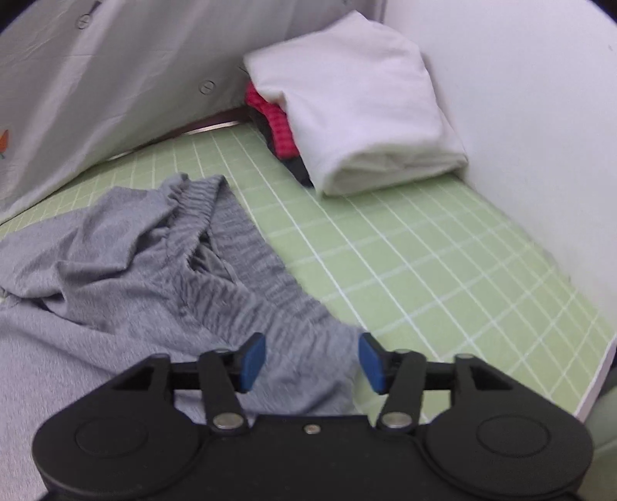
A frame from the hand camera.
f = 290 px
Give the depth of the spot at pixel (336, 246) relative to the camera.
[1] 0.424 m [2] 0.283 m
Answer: 2
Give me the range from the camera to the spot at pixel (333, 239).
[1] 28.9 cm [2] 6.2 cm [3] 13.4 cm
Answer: 1
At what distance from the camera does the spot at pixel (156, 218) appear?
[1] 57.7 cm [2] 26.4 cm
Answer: 2
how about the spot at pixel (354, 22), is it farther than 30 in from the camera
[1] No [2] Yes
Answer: 1
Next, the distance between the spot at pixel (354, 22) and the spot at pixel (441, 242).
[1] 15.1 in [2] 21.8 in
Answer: 1
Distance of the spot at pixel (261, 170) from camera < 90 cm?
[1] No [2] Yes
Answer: 2
